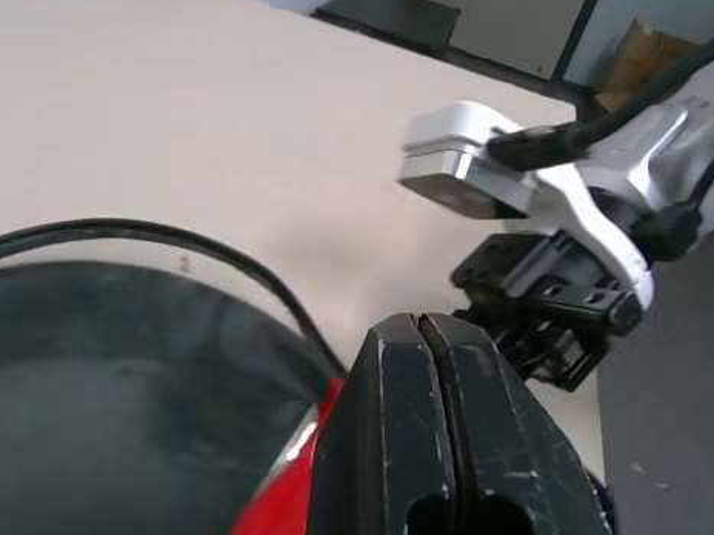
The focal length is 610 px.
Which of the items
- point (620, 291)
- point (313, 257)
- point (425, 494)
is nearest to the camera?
point (425, 494)

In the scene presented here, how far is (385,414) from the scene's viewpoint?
0.068 meters

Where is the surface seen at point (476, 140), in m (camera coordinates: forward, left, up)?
(0.229, -0.045, 0.048)

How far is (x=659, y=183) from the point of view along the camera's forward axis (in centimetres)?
26.4

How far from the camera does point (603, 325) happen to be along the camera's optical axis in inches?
8.85

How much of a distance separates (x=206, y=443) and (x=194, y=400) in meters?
0.022

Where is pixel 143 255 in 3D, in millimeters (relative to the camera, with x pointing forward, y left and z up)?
(313, 109, 6)

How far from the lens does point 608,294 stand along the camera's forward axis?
0.752 ft

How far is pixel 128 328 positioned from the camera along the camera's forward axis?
28.6cm

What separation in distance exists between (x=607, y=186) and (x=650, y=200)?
0.019 meters

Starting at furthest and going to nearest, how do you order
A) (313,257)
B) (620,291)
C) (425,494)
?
(313,257) > (620,291) > (425,494)

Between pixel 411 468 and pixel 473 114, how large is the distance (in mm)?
193

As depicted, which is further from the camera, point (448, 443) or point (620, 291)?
point (620, 291)

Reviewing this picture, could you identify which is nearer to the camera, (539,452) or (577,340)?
(539,452)

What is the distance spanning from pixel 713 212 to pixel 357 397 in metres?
0.255

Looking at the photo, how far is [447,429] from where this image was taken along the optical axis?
6.7cm

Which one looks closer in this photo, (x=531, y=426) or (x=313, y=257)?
(x=531, y=426)

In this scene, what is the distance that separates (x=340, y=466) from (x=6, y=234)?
271 millimetres

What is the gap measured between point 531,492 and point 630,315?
0.189 metres

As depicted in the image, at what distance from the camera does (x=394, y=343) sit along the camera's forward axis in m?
0.081

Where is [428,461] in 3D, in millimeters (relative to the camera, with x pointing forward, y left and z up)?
(63, -8, -20)

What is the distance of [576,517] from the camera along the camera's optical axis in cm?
6.2

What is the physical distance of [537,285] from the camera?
23.6 centimetres
